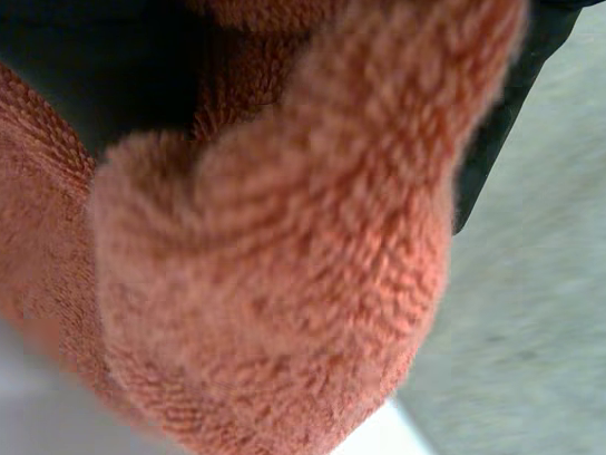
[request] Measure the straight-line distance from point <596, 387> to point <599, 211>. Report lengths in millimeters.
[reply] about 203 mm
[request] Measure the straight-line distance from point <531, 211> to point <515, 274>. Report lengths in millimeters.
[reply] about 85 mm
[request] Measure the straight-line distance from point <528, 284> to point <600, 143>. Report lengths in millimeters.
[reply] about 199 mm
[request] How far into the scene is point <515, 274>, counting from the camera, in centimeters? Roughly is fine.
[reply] about 54 cm
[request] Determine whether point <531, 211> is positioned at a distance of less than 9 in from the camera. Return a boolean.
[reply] false
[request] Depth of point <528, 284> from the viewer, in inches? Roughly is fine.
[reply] about 21 in
